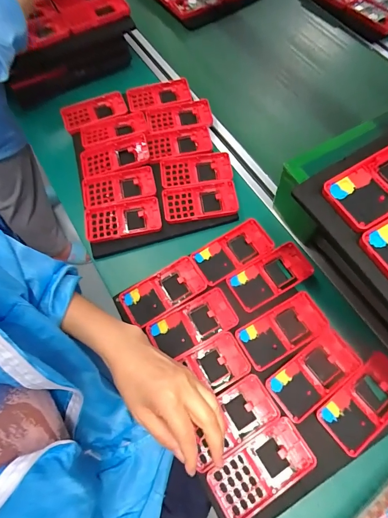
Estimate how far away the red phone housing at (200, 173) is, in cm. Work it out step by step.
Opposite edges: (160, 175), (231, 165)
Actual size ~ 12.6 cm
Size in the image = sqrt((231 - 160)**2 + (175 - 165)**2) = 72 px
Focal length ~ 320 px
Depth = focal length * actual size / size in the image = 320 * 12.6 / 72 = 56.0 cm
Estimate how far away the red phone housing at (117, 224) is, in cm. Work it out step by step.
Opposite edges: (85, 227), (160, 212)
Actual size ~ 12.7 cm
Size in the image = sqrt((160 - 85)**2 + (227 - 212)**2) = 76 px
Depth = focal length * actual size / size in the image = 320 * 12.7 / 76 = 53.5 cm
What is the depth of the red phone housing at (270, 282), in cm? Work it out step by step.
Opposite edges: (235, 298), (304, 255)
Actual size ~ 12.1 cm
Size in the image = sqrt((304 - 235)**2 + (298 - 255)**2) = 81 px
Depth = focal length * actual size / size in the image = 320 * 12.1 / 81 = 47.8 cm
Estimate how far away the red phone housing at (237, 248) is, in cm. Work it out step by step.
Opposite edges: (199, 271), (265, 230)
Actual size ~ 12.0 cm
Size in the image = sqrt((265 - 199)**2 + (271 - 230)**2) = 78 px
Depth = focal length * actual size / size in the image = 320 * 12.0 / 78 = 49.2 cm
